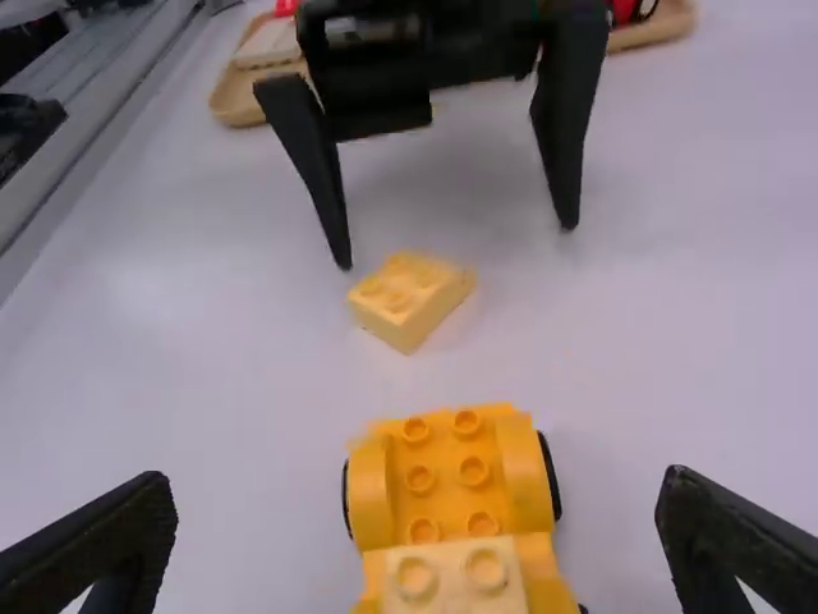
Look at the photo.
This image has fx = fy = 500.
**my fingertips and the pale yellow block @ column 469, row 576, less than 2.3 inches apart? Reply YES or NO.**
YES

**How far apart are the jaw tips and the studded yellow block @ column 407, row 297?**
approximately 11.4 centimetres

